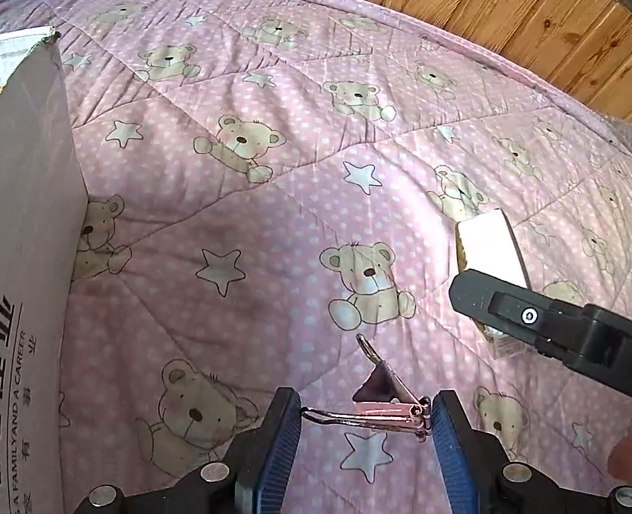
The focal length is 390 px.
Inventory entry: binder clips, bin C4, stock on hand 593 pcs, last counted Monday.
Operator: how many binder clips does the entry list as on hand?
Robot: 593 pcs
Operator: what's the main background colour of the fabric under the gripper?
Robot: Pink
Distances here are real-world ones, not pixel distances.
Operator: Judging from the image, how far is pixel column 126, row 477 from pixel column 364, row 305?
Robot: Approximately 6 inches.
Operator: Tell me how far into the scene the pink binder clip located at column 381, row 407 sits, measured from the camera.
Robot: Approximately 5 inches.
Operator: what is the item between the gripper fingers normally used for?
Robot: It's a clip, normally used to hold sheets of paper together.
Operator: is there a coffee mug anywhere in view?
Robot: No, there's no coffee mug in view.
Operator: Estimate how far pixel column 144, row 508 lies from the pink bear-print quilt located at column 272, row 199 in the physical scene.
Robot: Approximately 8 inches.
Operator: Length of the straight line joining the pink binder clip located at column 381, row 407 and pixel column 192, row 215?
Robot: Approximately 6 inches.
